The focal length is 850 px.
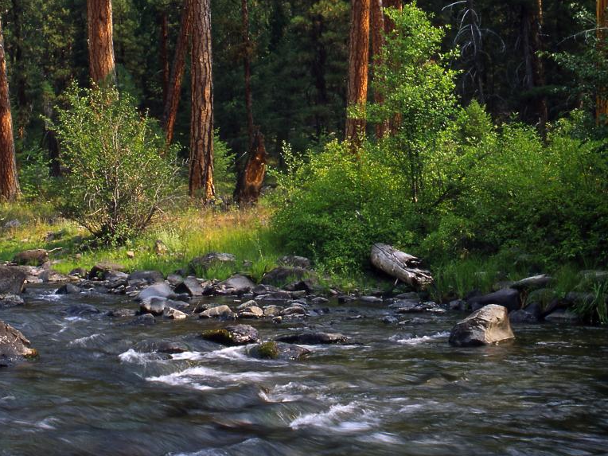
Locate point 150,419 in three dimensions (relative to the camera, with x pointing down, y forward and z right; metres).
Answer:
(1.50, 6.60, -1.20)

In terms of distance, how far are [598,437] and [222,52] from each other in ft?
108

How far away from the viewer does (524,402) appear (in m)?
6.99

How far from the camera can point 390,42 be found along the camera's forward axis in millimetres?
12615

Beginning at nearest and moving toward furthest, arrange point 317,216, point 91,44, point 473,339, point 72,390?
point 72,390 < point 473,339 < point 317,216 < point 91,44

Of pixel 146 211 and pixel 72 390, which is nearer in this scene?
pixel 72 390

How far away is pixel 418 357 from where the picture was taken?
853 centimetres

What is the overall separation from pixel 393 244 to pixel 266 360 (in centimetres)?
489

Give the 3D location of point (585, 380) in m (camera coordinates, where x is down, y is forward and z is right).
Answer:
(1.32, 7.61, 2.44)

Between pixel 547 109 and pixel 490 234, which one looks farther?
pixel 547 109

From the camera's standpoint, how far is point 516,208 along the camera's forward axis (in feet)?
40.1

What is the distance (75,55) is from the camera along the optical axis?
133ft

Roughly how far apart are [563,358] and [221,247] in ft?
24.6

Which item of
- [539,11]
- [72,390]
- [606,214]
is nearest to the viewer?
[72,390]

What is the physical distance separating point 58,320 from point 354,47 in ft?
37.1

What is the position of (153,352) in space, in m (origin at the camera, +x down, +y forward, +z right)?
(1.29, 8.76, -1.56)

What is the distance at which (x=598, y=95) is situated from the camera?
10443 mm

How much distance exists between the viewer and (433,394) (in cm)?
724

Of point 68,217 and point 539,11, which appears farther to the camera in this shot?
point 539,11

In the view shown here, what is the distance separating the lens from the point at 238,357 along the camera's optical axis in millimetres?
8662

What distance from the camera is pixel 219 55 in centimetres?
3868

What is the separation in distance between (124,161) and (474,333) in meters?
8.15

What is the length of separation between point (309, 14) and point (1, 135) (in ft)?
63.9
